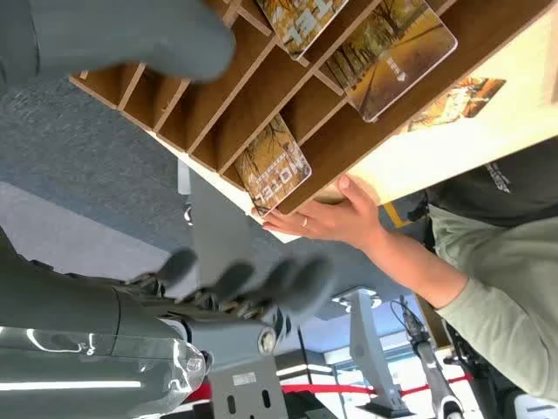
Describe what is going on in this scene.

A wooden rack with divided slots holds cards printed with autumn trees, and a person is reaching toward its edge. Dark robot parts are on the left side of the view. Behind them are a grey floor, some equipment and a red strip near bright windows.

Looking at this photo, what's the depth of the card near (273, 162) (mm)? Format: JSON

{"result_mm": 252}

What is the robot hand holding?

Nothing

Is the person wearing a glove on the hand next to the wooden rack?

No, there is no glove on that hand.

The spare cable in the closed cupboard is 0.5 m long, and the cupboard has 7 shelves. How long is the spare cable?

The spare cable is 0.5 m long.

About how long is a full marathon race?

About 42 kilometres

